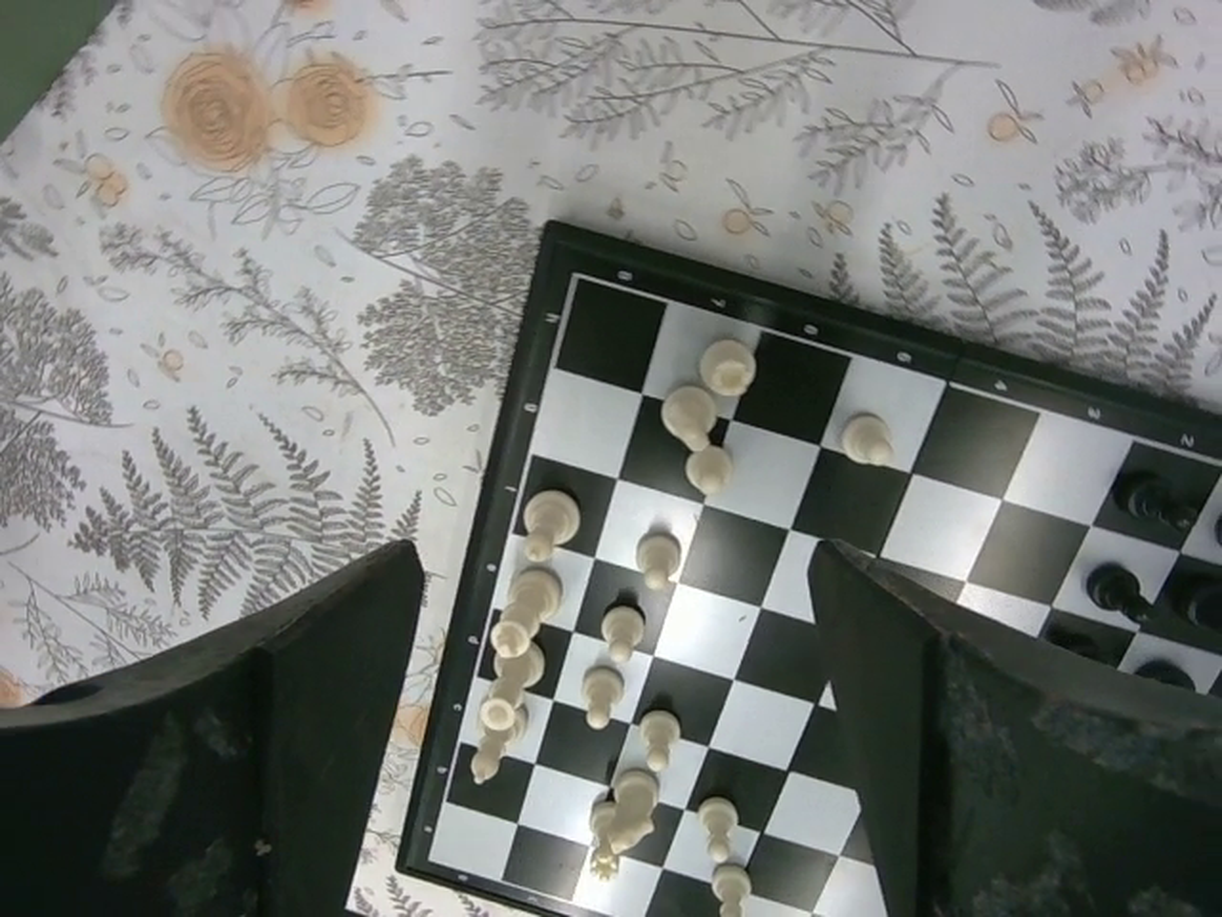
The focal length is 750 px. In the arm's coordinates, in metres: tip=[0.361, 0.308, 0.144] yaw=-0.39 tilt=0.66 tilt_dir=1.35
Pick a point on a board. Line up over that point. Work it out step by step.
Board: at (990, 507)
Spot straight below the gripper: (656, 450)
Error right in the image ≈ 0.113 m
Error up in the image ≈ -0.018 m
Image right, in the arm's axes = (cos(yaw), sin(yaw)) = (cos(-0.39), sin(-0.39)) = (0.925, -0.380)
Image up, in the arm's axes = (-sin(yaw), cos(yaw)) = (0.380, 0.925)
Move = error right * image right + error up * image up = 0.113 * (0.925, -0.380) + (-0.018) * (0.380, 0.925) = (0.098, -0.060) m
Goal = tip + move = (0.361, 0.308) + (0.098, -0.060) = (0.459, 0.248) m
Distance to move = sqrt(0.098^2 + (-0.060)^2) = 0.115 m
Lined up before the move (within 0.02 m)? 0.115 >= 0.02, so no
